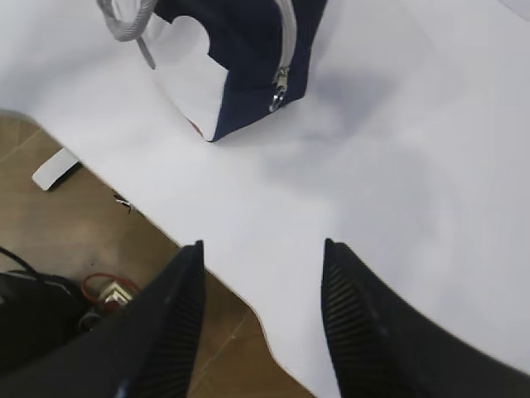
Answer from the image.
forward distance from fingertips along the gripper's axis to the zipper at (x=290, y=28): 24.6 cm
L/R offset from the gripper to the zipper at (x=290, y=28): right 2.7 cm
gap fingertips the bag at (x=260, y=37): 24.1 cm
